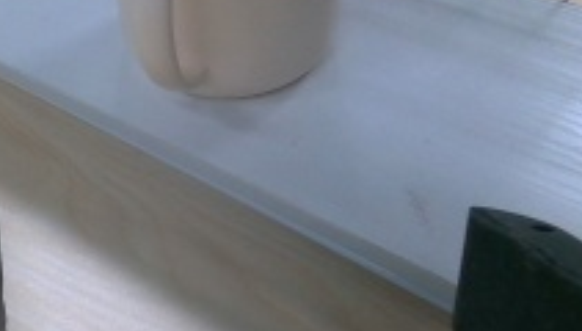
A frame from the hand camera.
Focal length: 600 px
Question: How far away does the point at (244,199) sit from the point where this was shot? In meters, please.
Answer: 0.210

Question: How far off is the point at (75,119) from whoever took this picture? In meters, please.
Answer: 0.236

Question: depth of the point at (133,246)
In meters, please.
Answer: 0.201

